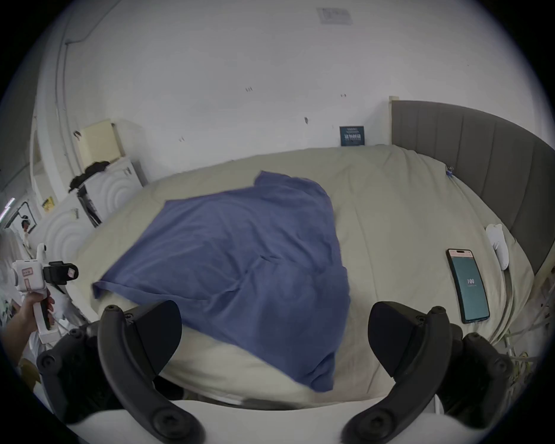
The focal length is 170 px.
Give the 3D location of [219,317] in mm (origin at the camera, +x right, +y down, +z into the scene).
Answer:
(-90, 149, 226)

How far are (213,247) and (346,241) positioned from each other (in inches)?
11.46

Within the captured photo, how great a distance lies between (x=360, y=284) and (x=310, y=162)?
0.632 metres

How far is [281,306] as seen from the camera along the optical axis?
23.6 centimetres

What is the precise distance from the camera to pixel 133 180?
3.922 ft

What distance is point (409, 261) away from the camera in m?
0.249

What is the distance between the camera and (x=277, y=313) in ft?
0.742

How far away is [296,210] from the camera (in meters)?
0.418

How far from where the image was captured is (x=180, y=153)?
1225mm

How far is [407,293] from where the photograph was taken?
8.07 inches

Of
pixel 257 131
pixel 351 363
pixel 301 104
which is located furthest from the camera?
pixel 257 131

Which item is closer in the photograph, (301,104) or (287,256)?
(287,256)

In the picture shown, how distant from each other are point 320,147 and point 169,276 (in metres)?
1.164

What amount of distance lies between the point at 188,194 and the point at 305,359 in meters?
0.761

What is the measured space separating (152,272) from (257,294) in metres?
0.274

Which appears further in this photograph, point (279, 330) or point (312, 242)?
point (312, 242)

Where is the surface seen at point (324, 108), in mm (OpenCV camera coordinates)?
(318, -761, 939)

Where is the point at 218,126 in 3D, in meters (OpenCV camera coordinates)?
(-0.435, -0.713, 1.080)

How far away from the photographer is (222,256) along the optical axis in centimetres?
34.5

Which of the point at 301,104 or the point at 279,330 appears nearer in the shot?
the point at 279,330

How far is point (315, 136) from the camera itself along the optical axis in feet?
3.498

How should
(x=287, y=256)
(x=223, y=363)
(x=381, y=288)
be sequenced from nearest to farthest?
1. (x=223, y=363)
2. (x=381, y=288)
3. (x=287, y=256)

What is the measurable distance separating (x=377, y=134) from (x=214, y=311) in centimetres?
134.4
